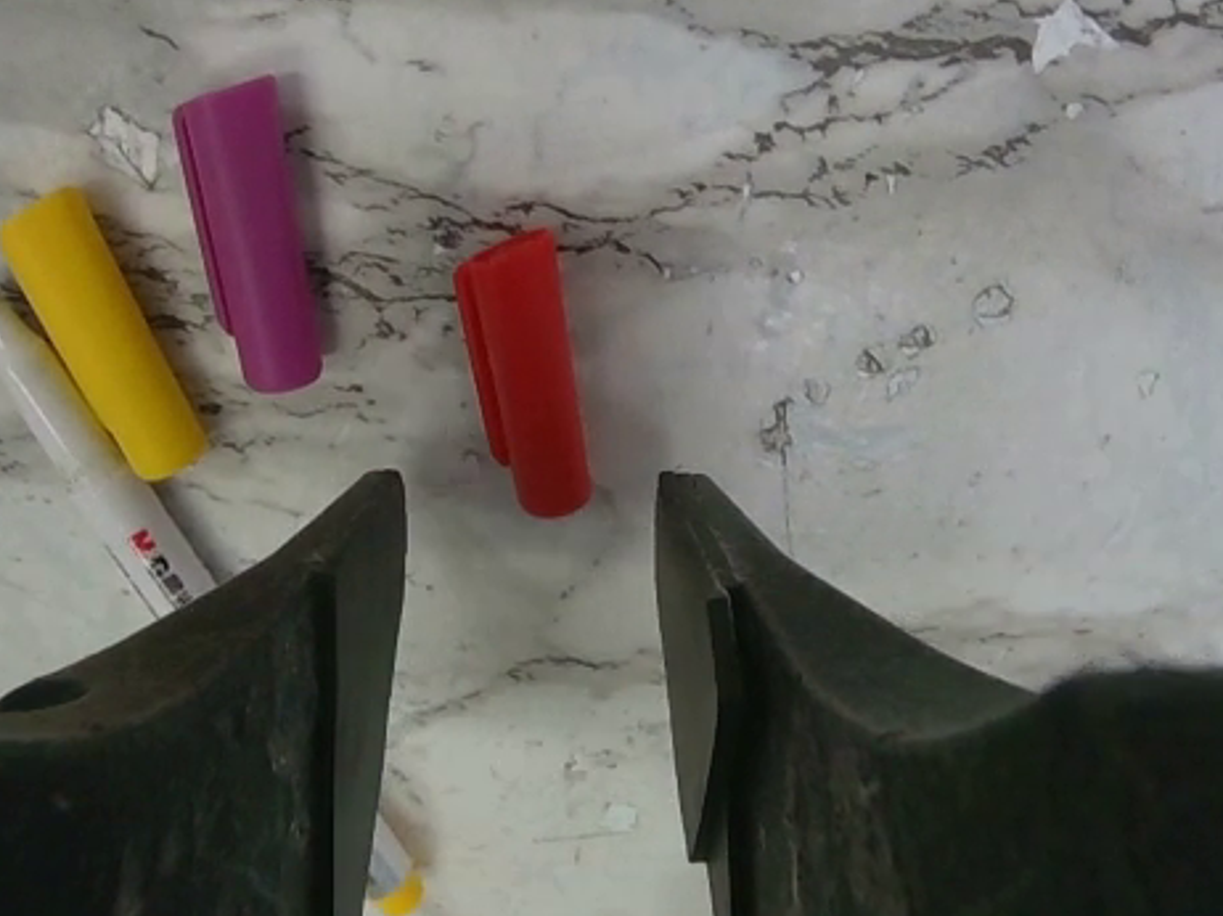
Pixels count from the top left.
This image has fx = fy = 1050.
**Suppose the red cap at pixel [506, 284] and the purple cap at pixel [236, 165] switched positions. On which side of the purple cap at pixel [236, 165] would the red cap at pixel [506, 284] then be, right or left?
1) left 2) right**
1)

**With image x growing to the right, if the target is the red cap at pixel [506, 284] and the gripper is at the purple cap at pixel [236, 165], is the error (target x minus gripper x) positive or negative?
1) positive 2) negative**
1)

